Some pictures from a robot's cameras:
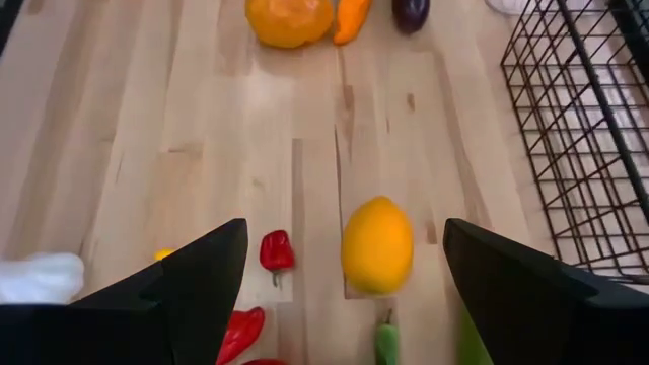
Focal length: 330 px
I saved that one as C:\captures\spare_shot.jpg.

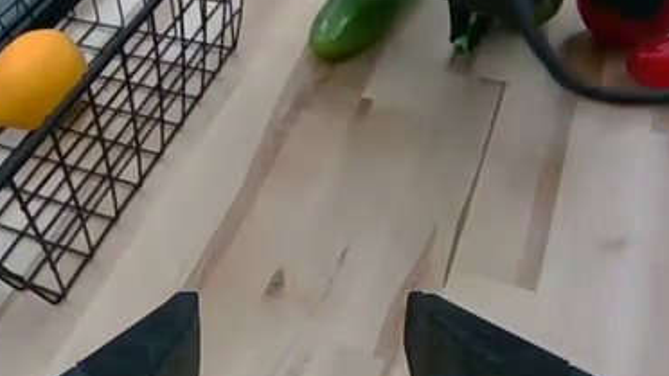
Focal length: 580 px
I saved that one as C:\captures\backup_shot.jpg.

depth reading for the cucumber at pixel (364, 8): 423 millimetres
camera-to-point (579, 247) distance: 333 millimetres
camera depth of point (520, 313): 308 millimetres
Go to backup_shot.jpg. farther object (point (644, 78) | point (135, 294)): Point (644, 78)
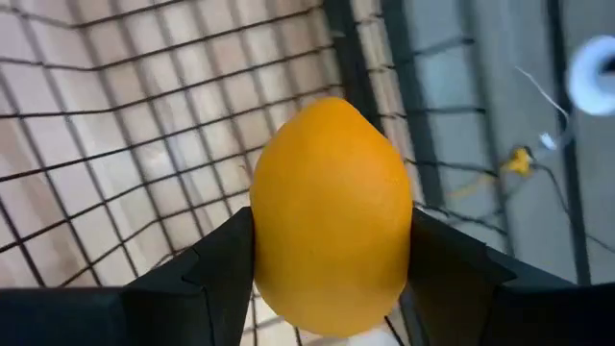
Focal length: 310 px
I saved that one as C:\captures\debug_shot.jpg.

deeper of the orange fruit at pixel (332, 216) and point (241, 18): Point (241, 18)
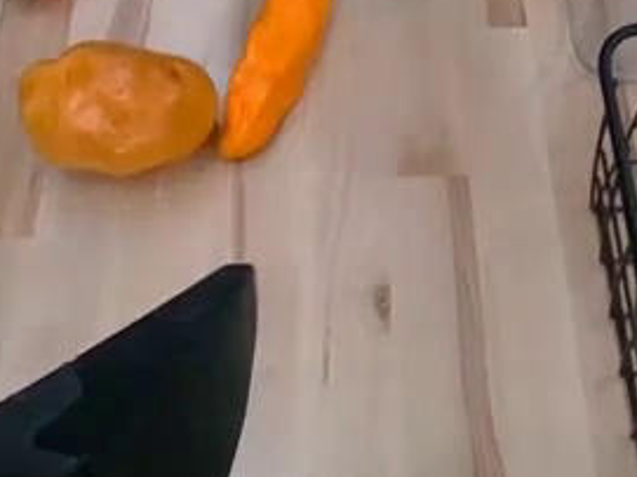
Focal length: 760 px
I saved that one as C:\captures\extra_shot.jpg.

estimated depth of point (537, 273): 375 millimetres
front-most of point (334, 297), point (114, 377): Point (114, 377)
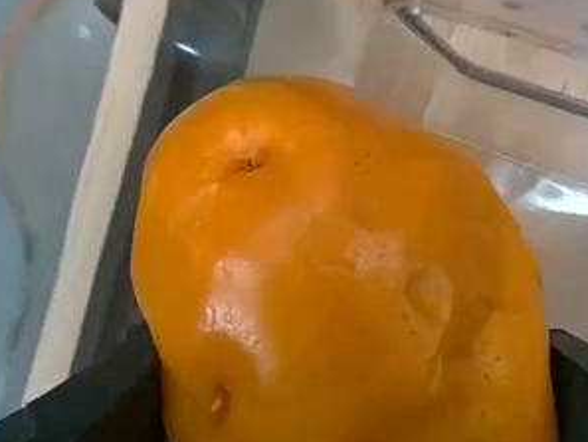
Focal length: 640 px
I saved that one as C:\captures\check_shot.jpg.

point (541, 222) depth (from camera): 172 millimetres
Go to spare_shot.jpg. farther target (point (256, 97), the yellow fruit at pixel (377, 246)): Point (256, 97)
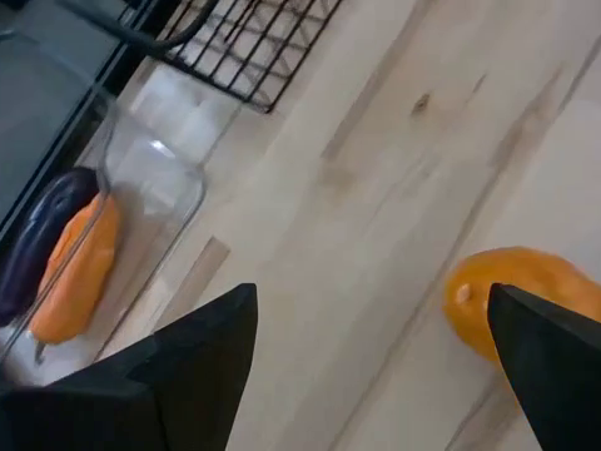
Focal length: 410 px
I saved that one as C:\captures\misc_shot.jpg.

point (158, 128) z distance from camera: 382 millimetres
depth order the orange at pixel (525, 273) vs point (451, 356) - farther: Point (451, 356)
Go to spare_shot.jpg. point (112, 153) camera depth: 321 millimetres
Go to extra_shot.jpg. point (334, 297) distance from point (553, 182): 131 millimetres
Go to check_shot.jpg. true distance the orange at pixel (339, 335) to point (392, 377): 9 millimetres
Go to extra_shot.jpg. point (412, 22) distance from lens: 435 millimetres
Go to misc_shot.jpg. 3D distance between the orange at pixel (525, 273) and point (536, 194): 76 millimetres
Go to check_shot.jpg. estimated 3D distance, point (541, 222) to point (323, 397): 113 millimetres
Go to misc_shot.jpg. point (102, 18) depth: 248 millimetres
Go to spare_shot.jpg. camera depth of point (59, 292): 244 millimetres
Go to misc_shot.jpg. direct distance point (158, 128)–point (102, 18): 139 millimetres
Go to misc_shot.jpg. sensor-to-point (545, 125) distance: 246 millimetres
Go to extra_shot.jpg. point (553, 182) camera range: 393 millimetres
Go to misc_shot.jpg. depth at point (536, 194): 239 millimetres
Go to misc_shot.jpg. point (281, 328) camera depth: 286 millimetres
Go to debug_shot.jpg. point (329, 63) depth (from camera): 235 millimetres
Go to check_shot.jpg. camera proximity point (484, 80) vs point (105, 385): Point (105, 385)
